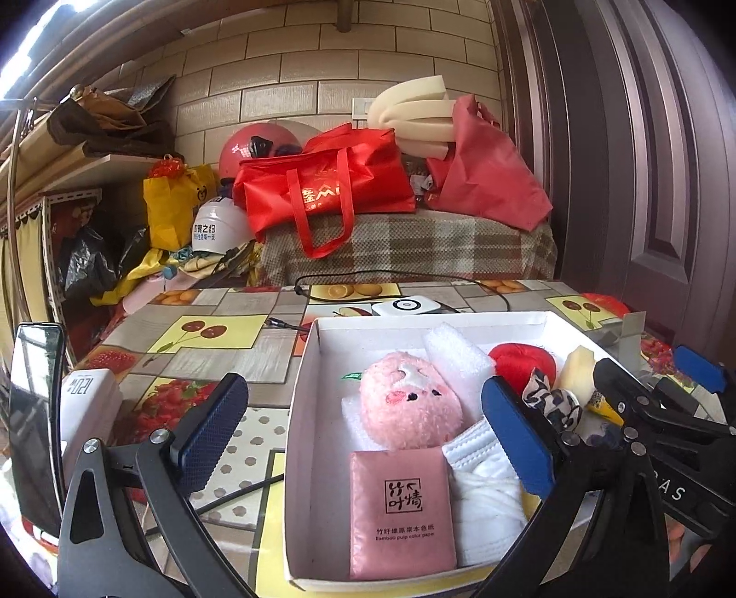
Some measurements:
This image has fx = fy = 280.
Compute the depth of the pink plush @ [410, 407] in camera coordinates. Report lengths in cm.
14.5

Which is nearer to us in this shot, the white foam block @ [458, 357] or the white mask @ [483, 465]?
white mask

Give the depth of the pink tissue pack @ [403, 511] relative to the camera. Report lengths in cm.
10.3

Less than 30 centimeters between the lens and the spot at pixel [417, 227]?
nope

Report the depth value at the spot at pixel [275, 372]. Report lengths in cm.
27.6

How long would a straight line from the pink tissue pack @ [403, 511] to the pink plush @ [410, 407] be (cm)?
5.8

